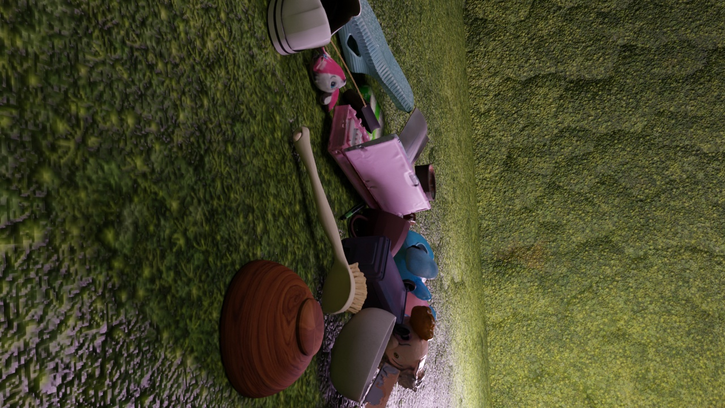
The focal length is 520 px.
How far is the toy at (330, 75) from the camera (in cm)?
78.6
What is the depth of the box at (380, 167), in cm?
86.4
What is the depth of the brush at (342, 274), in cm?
71.4
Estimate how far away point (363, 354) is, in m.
0.718
